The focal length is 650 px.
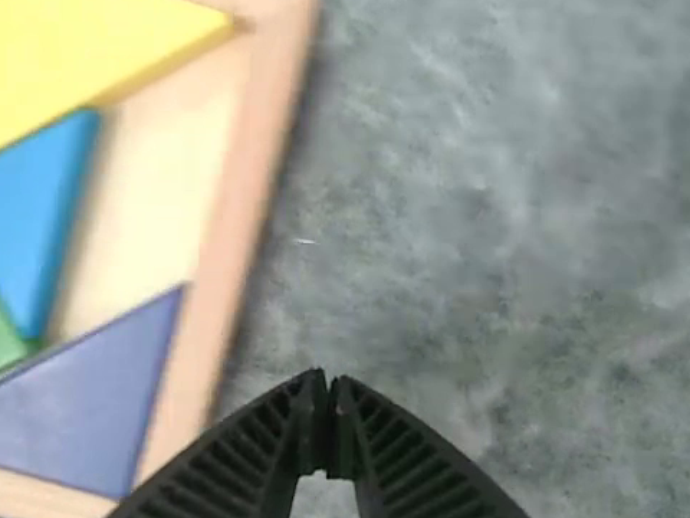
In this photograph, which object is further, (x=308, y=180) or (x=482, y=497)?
(x=308, y=180)

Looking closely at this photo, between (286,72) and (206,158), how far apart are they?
0.082 feet

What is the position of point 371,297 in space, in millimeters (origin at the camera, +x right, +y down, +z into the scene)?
(6, 9, 145)

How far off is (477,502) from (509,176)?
7.7 centimetres

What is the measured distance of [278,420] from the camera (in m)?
0.113

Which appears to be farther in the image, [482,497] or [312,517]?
[312,517]

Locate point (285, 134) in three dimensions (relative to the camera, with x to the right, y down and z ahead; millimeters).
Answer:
(-13, -26, 140)

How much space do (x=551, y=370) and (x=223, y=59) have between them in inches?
3.90

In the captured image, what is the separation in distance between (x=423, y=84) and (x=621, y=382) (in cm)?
8.1

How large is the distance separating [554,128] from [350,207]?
4.8cm

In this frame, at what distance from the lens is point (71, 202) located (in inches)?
5.45

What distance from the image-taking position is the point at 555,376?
146 millimetres

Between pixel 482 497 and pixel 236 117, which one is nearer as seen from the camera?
pixel 482 497

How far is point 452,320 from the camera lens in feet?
0.476

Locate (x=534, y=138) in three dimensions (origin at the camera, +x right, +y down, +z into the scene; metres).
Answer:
(0.042, -0.026, 0.143)

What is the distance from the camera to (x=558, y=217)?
14.4 cm

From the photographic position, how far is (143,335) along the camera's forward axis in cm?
13.6

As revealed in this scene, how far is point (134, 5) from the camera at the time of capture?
0.442ft

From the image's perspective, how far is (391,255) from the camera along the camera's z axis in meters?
0.144

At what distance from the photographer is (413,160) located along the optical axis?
0.143 meters
